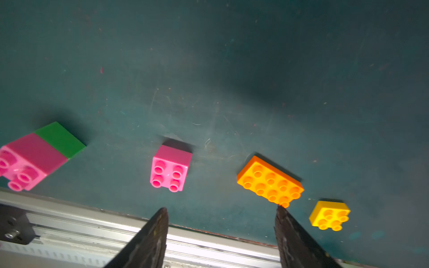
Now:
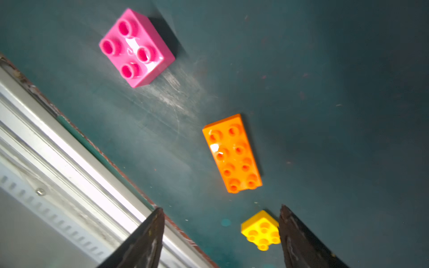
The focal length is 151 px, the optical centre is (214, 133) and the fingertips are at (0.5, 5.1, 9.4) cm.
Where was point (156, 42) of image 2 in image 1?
[178, 161]
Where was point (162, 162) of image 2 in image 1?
[225, 212]
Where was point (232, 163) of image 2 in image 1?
[272, 189]
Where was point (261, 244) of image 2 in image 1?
[335, 226]
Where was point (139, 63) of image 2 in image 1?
[177, 179]
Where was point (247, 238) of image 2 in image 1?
[319, 228]
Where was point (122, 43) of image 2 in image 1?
[162, 176]
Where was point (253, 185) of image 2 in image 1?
[297, 194]
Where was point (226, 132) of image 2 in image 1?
[254, 176]
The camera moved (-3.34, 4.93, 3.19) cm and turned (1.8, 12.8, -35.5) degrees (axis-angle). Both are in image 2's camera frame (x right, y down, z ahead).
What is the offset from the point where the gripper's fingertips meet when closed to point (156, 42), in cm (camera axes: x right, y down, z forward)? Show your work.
Same point in image 1: (178, 161)
Lens distortion: small, but non-square pixels can throw off triangulation
Depth ≈ 9.6 cm
Right of the camera ≈ -3.7 cm
Down from the camera ≈ -5.4 cm
From the fingertips = (right, down, depth) - fingertips = (-3.7, -5.4, 9.6) - (0.5, 5.1, 9.4) = (-4.2, -10.5, 0.2) cm
Would closing now pinch that exact spot? no
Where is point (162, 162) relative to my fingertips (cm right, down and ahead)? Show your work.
Same point in image 1: (225, 212)
Lens distortion: small, but non-square pixels can throw off triangulation
Depth ≈ 14.8 cm
Right of the camera = (x - centre x) * depth / focal length = (162 - 214) * 14.8 / 151 = -5.1 cm
Down from the camera = (y - centre y) * depth / focal length = (162 - 133) * 14.8 / 151 = 2.8 cm
From the fingertips = (right, down, depth) - fingertips = (-5.1, 2.8, 14.8) - (0.5, 5.1, 9.4) = (-5.6, -2.3, 5.4) cm
Would closing now pinch that exact spot? no
